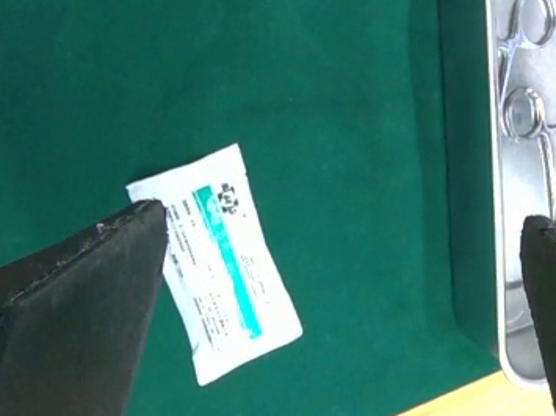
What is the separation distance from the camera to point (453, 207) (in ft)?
0.982

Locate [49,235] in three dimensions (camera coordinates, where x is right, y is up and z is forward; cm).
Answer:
(-8.5, -1.0, 24.1)

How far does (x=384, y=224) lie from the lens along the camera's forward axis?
0.293 metres

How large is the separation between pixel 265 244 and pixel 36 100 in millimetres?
108

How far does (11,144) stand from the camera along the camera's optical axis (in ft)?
0.753

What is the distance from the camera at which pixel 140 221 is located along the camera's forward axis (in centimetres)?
13.6

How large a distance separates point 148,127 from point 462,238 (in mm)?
157

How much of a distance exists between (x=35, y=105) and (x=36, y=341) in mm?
155

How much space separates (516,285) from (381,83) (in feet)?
0.470

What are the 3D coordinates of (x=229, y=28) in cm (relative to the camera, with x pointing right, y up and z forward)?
(-2.0, 7.3, 24.7)

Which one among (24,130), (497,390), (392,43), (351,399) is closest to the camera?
(24,130)

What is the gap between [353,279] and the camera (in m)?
0.292

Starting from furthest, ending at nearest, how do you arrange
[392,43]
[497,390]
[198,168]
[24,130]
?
[497,390], [392,43], [198,168], [24,130]

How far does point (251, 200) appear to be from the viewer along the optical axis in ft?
0.871

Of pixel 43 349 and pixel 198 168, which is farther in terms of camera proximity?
pixel 198 168

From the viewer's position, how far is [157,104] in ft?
0.801

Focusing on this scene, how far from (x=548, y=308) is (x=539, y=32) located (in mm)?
226

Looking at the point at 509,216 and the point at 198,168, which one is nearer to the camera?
the point at 198,168

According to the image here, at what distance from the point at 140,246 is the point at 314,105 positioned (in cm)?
14.8

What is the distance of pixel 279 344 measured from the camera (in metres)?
0.284

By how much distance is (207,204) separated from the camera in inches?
10.17

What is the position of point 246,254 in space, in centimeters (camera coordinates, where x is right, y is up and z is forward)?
(-1.3, -1.9, 26.9)

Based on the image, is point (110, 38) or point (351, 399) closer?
point (110, 38)
